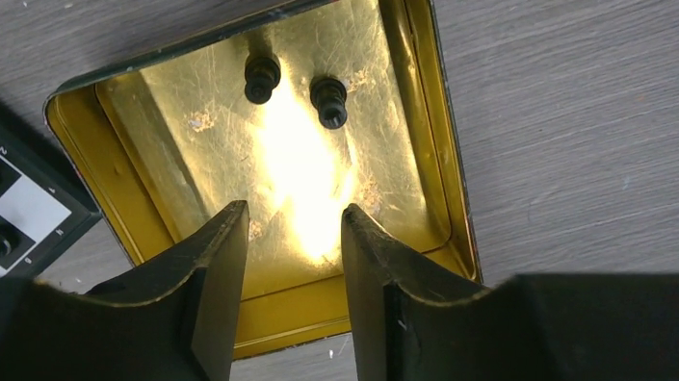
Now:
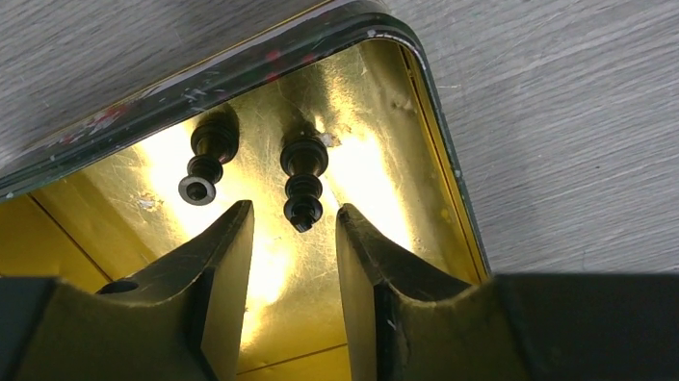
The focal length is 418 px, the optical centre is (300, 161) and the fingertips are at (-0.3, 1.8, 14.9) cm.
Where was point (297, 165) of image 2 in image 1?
[324, 95]
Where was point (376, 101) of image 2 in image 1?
[388, 54]
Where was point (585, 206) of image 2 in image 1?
[530, 163]
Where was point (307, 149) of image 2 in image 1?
[332, 85]
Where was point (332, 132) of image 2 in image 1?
[351, 76]
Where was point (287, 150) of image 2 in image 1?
[316, 86]
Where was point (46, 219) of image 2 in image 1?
[107, 127]
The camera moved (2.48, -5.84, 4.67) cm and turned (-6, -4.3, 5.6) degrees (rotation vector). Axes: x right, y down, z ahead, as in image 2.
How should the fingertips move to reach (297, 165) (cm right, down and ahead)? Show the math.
Match in image 1: (324, 95)
Lens distortion: small
Without the rotation = (324, 95) rotated by (6, 4.3, -5.6) degrees = (348, 45)
Parallax in y = 45 - 165 = -120 px
Pixels from centre = 45 - 161 = -116 px
Depth = (focal length * move down - pixels from centre * move ahead) / parallax = (418 * (-5.84) - (-116) * 4.67) / (-120) = (-2441.12 - (-541.72)) / (-120) = -1899.4 / (-120) = 15.8 cm
Right of the camera = (x - centre x) * depth / focal length = (297 - 300) * 15.8 / 418 = -0.1 cm
Down from the camera = (y - centre y) * depth / focal length = (165 - 161) * 15.8 / 418 = 0.2 cm
From the fingertips = (right, down, depth) - fingertips = (-0.1, 0.2, 15.8) - (-0.3, 1.8, 14.9) = (0.2, -1.6, 0.9) cm
Between the fingers? no
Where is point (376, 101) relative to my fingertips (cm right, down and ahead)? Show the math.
Match in image 1: (388, 54)
Lens distortion: small
Without the rotation = (388, 54) rotated by (6, 4.3, -5.6) degrees = (411, -7)
Parallax in y = -7 - 101 = -108 px
Pixels from centre = -7 - 161 = -168 px
Depth = (focal length * move down - pixels from centre * move ahead) / parallax = (418 * (-5.84) - (-168) * 4.67) / (-108) = (-2441.12 - (-784.56)) / (-108) = -1656.56 / (-108) = 15.3 cm
Right of the camera = (x - centre x) * depth / focal length = (376 - 300) * 15.3 / 418 = 2.8 cm
Down from the camera = (y - centre y) * depth / focal length = (101 - 161) * 15.3 / 418 = -2.2 cm
From the fingertips = (right, down, depth) - fingertips = (2.8, -2.2, 15.3) - (-0.3, 1.8, 14.9) = (3.1, -4.0, 0.4) cm
Between the fingers? no
